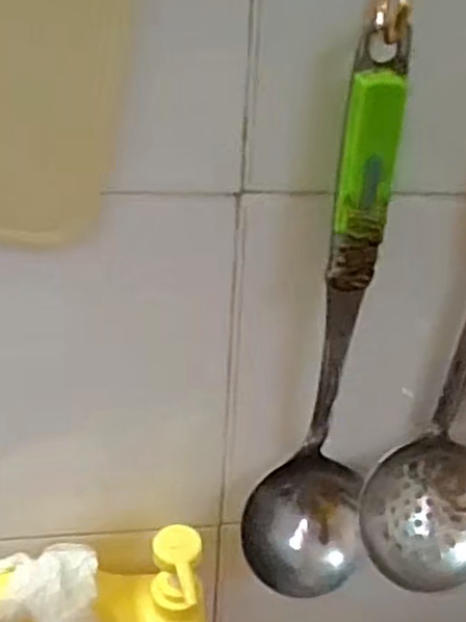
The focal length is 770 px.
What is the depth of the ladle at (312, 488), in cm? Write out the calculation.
Edge pixels: (367, 27), (309, 598)
True size: about 30.3 cm
Apparent size = sqrt((367 - 309)^2 + (598 - 27)^2) = 574 px
Depth = focal length * true size / apparent size = 770 * 30.3 / 574 = 40.6 cm
